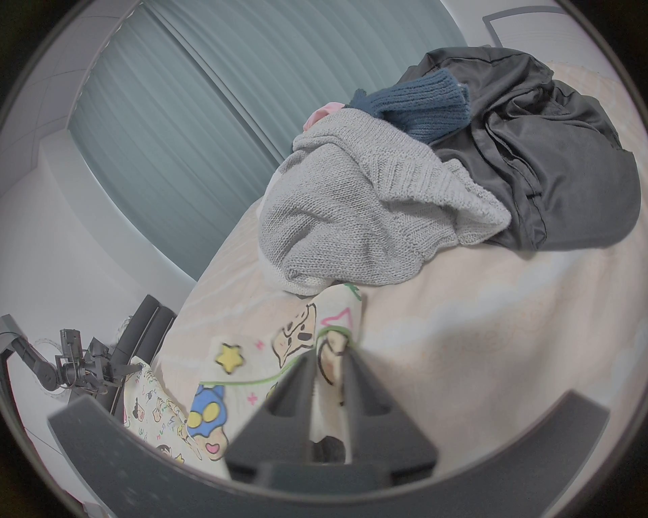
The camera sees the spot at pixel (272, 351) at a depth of 11.7 cm.
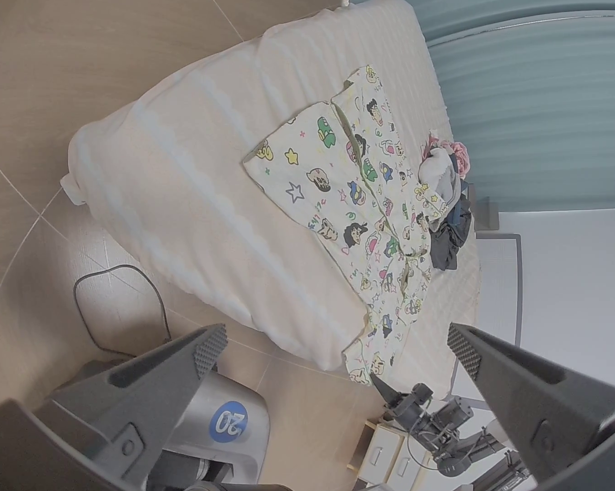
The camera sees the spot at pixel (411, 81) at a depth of 66.2 cm.
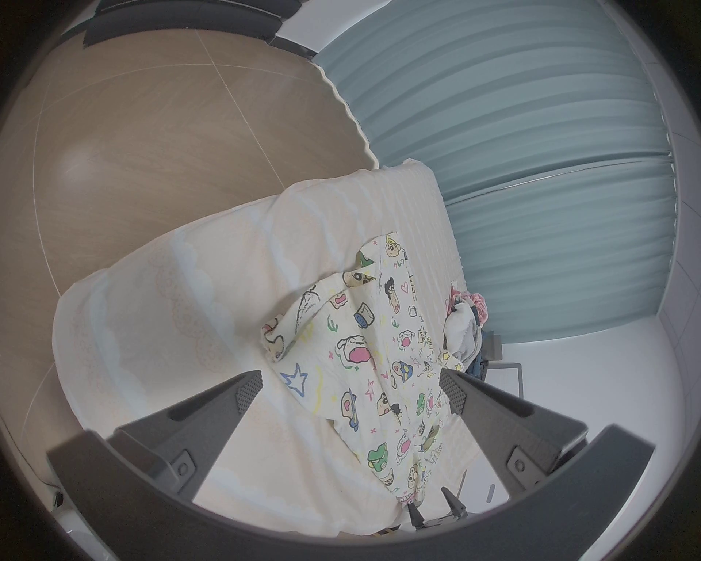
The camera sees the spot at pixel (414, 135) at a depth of 116.0 cm.
